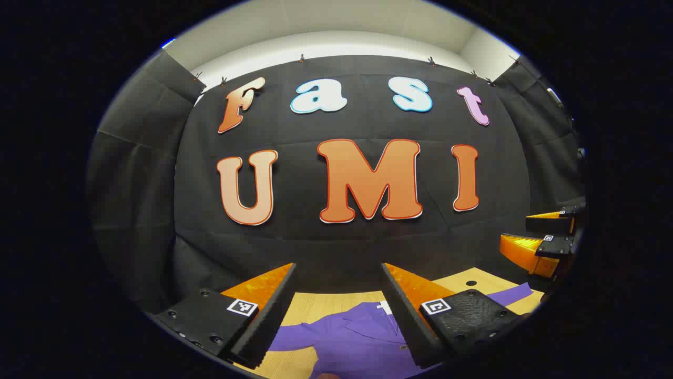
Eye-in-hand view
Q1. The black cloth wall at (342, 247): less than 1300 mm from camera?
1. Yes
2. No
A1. 1

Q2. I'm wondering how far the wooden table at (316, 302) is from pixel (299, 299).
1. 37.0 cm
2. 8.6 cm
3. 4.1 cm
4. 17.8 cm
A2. 2

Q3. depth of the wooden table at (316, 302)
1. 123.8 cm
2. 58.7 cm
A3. 2

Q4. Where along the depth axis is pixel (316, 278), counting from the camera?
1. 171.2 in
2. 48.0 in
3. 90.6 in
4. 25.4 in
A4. 4

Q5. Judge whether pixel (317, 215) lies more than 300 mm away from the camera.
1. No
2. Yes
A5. 2

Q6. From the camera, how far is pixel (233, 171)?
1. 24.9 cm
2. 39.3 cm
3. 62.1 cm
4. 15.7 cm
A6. 3

